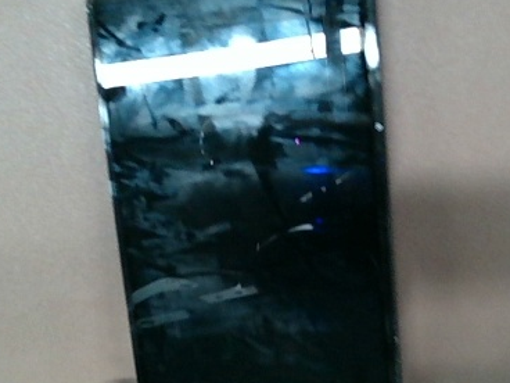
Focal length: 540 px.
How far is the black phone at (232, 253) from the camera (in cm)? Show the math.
True span ≈ 6.9 cm
Endpoints: (122, 262), (389, 242)
Span in pixels = √((389 − 122)² + (262 − 242)²) = 268 px
Depth = focal length × true span / span in pixels = 540 × 6.9 / 268 = 13.9 cm
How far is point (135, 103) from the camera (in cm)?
13.2
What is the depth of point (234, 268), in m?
0.136
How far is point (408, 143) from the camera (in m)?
0.143
